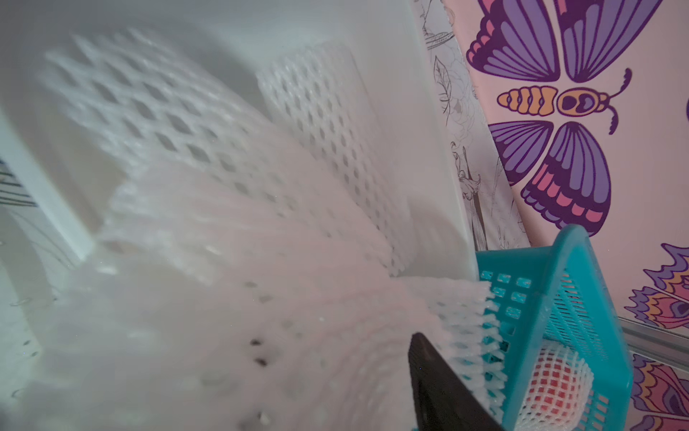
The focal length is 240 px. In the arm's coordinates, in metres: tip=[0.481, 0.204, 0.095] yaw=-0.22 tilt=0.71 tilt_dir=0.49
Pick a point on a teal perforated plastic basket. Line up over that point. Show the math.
Teal perforated plastic basket: pixel (546, 293)
Spot straight below the gripper: (274, 288)
Error right in the image ≈ 0.127 m
Error up in the image ≈ 0.006 m, ignoring height (the point only appears below the landing spot because of the viewpoint)
Image right, in the arm's axes = (cos(yaw), sin(yaw)) = (cos(-0.22), sin(-0.22)) = (0.976, -0.218)
Image up, in the arm's axes = (-sin(yaw), cos(yaw)) = (0.218, 0.976)
Move = error right × image right + error up × image up = 0.127 × (0.976, -0.218) + 0.006 × (0.218, 0.976) = (0.125, -0.022) m
Target = tip + move = (0.481, 0.204) + (0.125, -0.022) = (0.606, 0.182) m
Length of the move = √(0.125² + (-0.022)²) = 0.127 m
Already lined up (within 0.02 m)? 0.127 ≥ 0.02, so no
